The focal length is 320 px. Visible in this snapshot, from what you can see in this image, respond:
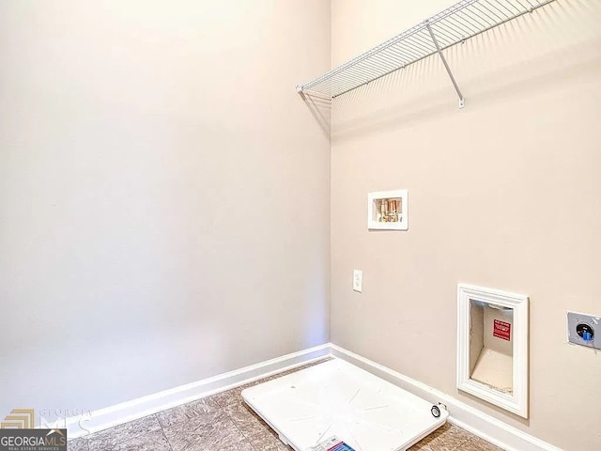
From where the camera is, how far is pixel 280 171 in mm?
1804

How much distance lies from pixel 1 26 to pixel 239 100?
0.91m

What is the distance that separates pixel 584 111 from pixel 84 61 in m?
1.80

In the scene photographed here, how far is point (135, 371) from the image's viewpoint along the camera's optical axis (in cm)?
139

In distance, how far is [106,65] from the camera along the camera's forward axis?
1.32m

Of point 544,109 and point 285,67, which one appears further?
point 285,67

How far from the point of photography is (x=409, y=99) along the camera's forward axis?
1551mm

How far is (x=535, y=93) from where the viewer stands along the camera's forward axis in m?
1.14

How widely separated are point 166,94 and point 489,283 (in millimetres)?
1578

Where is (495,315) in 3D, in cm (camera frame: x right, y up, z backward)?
(78, -36, -129)

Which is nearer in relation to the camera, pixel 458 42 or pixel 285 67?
pixel 458 42

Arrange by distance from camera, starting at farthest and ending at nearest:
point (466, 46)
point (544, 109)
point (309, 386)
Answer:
point (309, 386), point (466, 46), point (544, 109)

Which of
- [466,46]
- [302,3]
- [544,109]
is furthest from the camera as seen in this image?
[302,3]

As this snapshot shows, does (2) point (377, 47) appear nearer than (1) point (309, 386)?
Yes

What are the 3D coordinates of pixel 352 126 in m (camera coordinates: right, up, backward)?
(0.30, 0.57, -1.87)

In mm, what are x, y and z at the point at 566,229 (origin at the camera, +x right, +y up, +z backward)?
(876, -14, -1063)

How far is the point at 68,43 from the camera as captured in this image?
124 centimetres

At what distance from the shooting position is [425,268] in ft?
4.86

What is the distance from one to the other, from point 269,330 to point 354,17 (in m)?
1.83

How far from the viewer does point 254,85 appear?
5.59 ft

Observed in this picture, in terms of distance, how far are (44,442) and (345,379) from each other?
4.15ft

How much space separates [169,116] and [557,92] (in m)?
1.50

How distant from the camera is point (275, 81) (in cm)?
178
